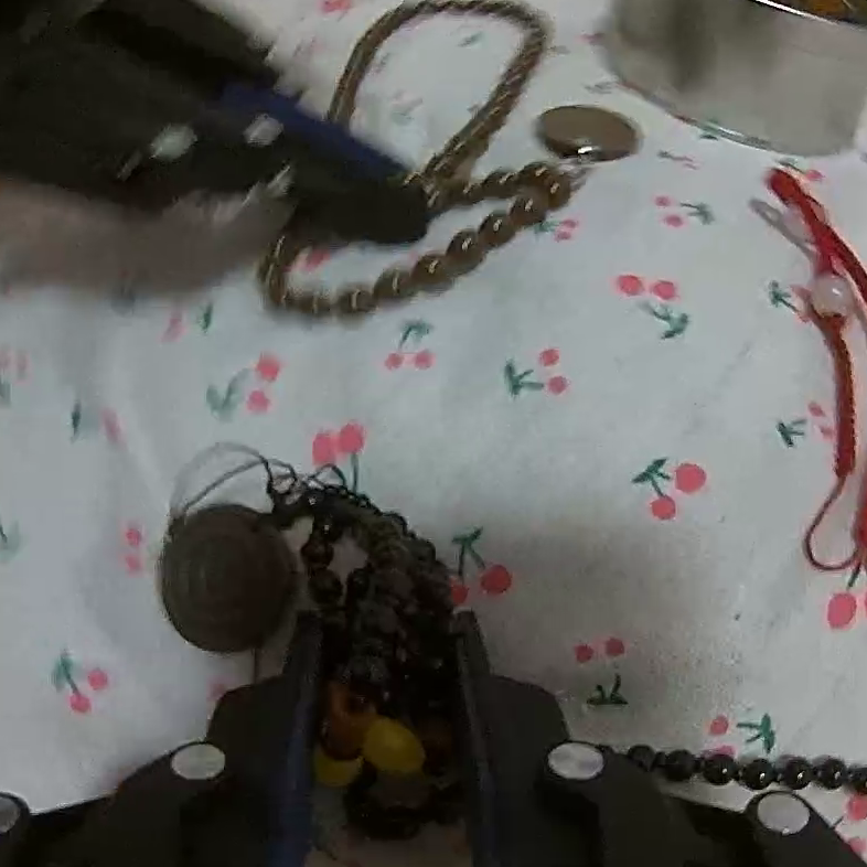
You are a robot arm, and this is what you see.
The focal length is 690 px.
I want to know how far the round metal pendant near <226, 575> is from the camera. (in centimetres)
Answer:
around 10.9 centimetres
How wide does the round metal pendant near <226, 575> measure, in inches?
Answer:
around 0.9 inches
